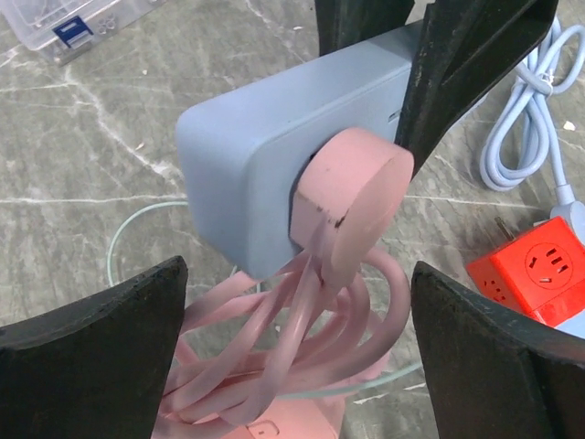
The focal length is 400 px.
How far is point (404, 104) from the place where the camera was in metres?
0.126

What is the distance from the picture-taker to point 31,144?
1.257ft

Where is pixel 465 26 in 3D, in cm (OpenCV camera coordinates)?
(4.8, -5.3, 10.6)

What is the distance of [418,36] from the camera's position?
13.5 centimetres

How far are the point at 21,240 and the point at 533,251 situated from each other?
41.5 centimetres

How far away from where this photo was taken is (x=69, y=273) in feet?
1.145

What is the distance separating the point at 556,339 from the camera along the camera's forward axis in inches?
2.95

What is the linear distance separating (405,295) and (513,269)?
17.0 centimetres

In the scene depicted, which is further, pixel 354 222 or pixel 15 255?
pixel 15 255

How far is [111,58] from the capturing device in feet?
1.300

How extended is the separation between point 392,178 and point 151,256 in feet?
0.943

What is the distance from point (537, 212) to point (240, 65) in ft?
0.975

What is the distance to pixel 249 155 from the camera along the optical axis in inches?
3.33

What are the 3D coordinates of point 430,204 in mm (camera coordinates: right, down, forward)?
(118, -13, 328)

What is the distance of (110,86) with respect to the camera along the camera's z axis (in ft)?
1.276

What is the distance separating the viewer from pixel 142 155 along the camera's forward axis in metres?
0.368

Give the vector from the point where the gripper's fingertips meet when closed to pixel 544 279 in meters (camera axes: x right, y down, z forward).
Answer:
(0.163, 0.021, 0.099)

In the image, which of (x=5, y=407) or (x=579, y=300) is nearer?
(x=5, y=407)

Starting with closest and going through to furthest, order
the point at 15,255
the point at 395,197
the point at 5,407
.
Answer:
the point at 5,407, the point at 395,197, the point at 15,255

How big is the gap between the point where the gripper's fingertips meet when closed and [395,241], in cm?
19.4

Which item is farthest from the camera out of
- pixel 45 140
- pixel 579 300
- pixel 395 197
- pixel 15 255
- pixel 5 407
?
pixel 45 140

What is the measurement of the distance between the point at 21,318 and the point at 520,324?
0.386 metres

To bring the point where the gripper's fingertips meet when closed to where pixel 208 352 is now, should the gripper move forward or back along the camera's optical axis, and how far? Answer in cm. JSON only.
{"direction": "forward", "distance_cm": 17.1}

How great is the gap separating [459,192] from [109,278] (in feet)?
1.008

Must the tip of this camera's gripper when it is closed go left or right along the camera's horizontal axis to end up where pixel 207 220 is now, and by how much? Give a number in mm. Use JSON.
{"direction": "left", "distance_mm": 25}

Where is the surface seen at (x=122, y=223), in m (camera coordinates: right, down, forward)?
(-0.149, 0.004, 0.354)

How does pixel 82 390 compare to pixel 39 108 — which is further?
pixel 39 108
